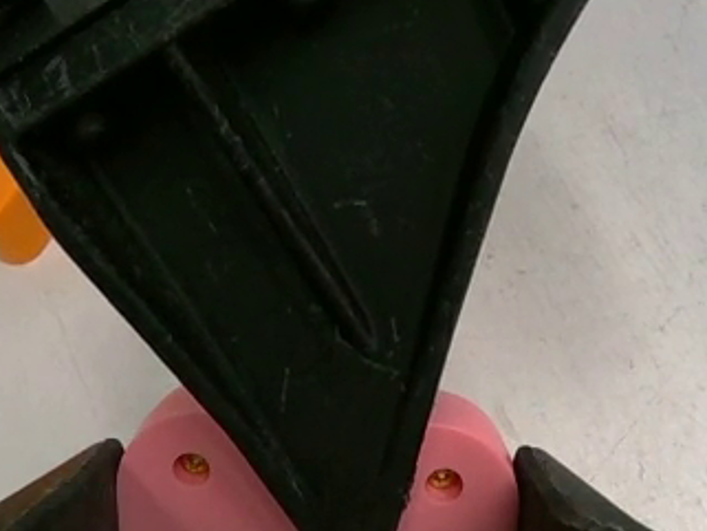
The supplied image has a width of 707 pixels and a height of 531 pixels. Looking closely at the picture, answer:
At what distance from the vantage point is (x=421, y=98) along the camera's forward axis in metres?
0.111

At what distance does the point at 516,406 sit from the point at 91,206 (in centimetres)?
18.6

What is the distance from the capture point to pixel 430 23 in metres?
0.108

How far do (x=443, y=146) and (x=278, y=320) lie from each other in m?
0.032

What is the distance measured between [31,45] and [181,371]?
0.147ft

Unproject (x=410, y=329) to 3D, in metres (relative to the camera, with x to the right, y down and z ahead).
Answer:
(0.008, 0.009, 0.119)

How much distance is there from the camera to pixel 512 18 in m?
0.108

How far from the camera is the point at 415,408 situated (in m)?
0.121

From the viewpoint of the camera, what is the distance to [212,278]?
0.384 ft

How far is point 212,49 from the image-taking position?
0.104m

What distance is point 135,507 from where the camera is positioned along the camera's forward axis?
13.6 centimetres

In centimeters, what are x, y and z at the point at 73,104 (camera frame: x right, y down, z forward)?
(-3.2, -1.8, 10.0)

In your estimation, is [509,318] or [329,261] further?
[509,318]

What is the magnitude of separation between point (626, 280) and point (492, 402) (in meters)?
0.061

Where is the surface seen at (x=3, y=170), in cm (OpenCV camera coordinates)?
(-11.1, -2.9, 27.7)

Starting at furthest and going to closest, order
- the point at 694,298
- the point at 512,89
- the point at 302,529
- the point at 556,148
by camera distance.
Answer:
the point at 556,148
the point at 694,298
the point at 302,529
the point at 512,89

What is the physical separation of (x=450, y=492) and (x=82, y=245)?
67 millimetres

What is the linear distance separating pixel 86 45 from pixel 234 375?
0.047 metres

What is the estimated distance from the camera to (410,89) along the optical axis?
11.1 cm

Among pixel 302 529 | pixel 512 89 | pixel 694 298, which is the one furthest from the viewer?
pixel 694 298

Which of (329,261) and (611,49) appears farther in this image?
(611,49)

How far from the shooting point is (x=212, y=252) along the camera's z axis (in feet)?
0.381
